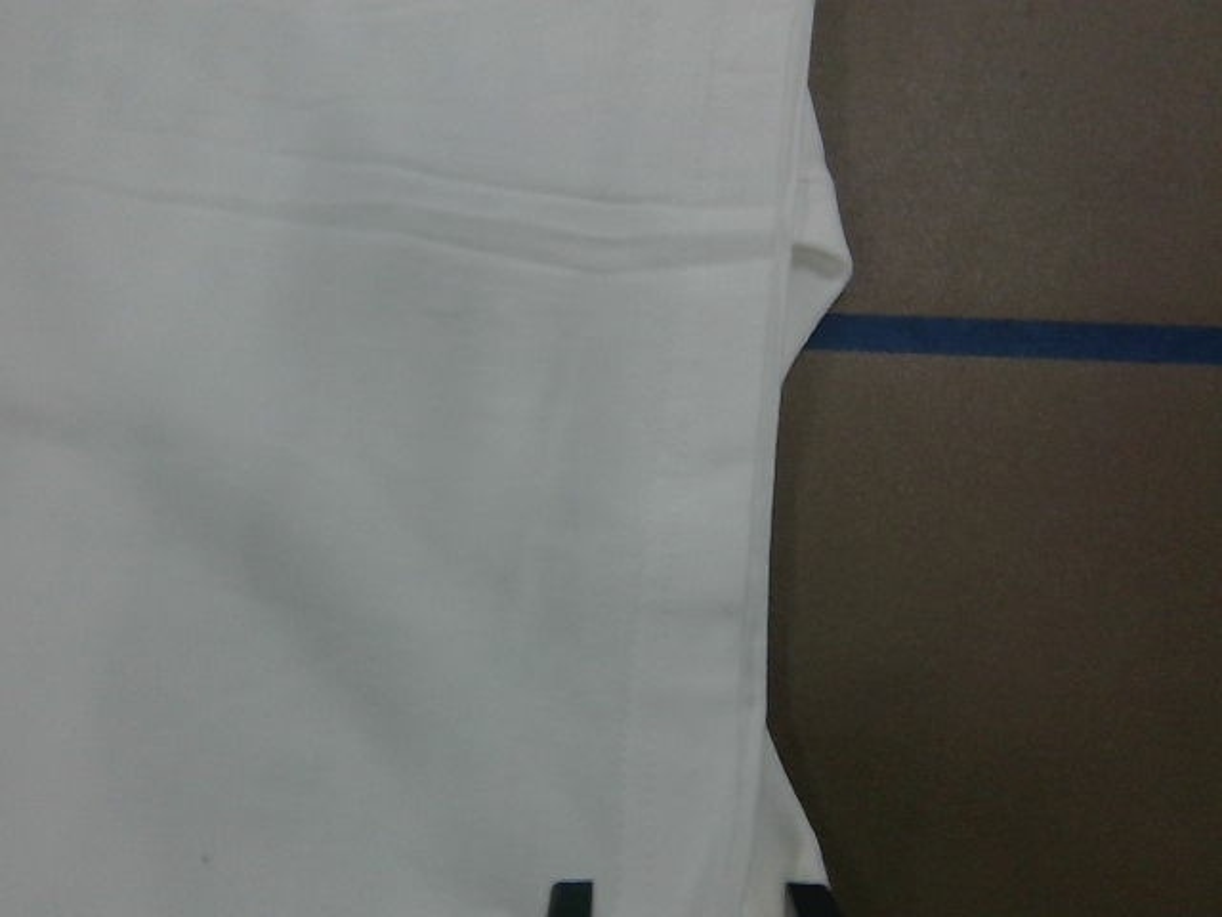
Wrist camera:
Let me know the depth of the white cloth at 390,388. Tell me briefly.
Its depth is about 22cm.
